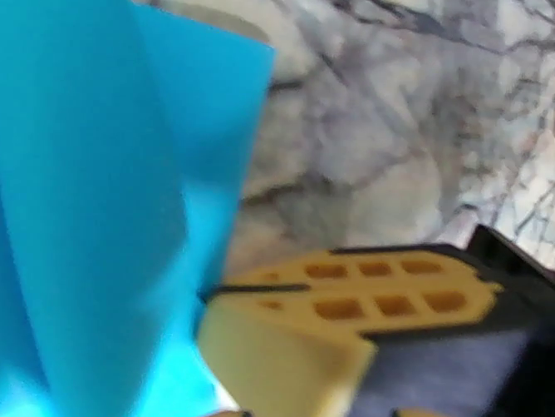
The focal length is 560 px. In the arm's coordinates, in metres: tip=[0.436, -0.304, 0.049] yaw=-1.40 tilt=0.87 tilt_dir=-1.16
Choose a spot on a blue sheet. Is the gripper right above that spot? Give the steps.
Blue sheet: at (49, 141)
Spot straight below the gripper: (170, 339)
Gap right in the image ≈ -0.024 m
Gap up in the image ≈ 0.050 m
Image right, in the arm's axes = (cos(yaw), sin(yaw)) = (cos(-1.40), sin(-1.40)) = (0.170, -0.985)
Image up, in the arm's axes = (-sin(yaw), cos(yaw)) = (0.985, 0.170)
Move = gap right × image right + gap up × image up = -0.024 × (0.170, -0.985) + 0.050 × (0.985, 0.170) = (0.045, 0.032) m
New position = tip + move = (0.436, -0.304) + (0.045, 0.032) = (0.481, -0.272) m
Length of the move = √(0.045² + 0.032²) = 0.055 m
Lined up (within 0.02 m)? 0.055 ≥ 0.02, so no
